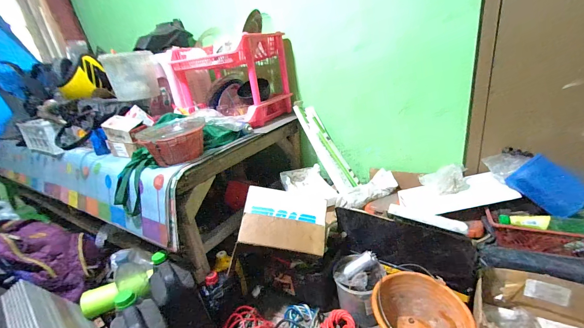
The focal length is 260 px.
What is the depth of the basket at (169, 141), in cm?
87.6
